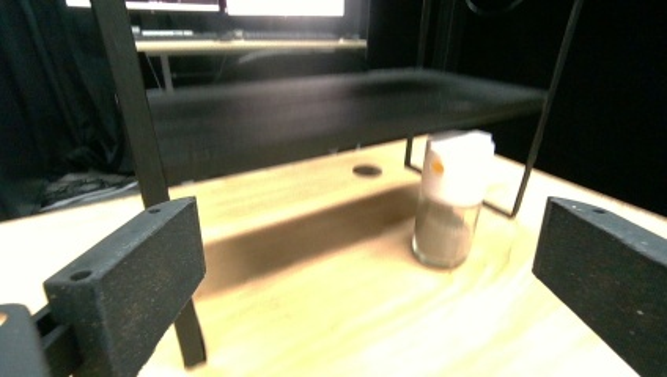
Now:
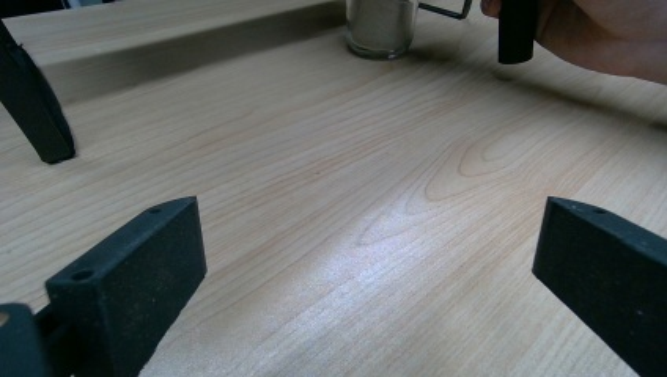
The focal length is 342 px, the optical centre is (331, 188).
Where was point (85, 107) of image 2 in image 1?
[209, 303]
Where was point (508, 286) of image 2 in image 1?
out of view
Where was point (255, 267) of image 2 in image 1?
out of view
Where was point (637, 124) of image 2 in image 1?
out of view
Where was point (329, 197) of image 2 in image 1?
out of view
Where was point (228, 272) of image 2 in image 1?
out of view
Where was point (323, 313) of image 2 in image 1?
out of view
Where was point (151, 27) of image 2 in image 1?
[255, 209]
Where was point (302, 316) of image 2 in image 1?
out of view
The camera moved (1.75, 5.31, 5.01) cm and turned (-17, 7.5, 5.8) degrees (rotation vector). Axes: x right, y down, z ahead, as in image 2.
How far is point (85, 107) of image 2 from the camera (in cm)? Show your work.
In image 1: (209, 303)
Lens distortion: small
With the camera's turn undone = (209, 303) rotated by (17, -7.5, -5.8) degrees = (172, 214)
Parallax in y = 214 − 107 = 107 px
Pixels from centre = 214 − 188 = 26 px
Depth = (focal length × move down − pixels from centre × move ahead) ÷ parallax = (342 × 5.31 − 26 × 5.01) ÷ 107 = (1816.02 − 130.26) ÷ 107 = 1685.76 ÷ 107 = 15.8 cm
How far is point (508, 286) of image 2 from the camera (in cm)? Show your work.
In image 1: out of view, so can't triangulate
Depth by eye ≈ 8.9 cm
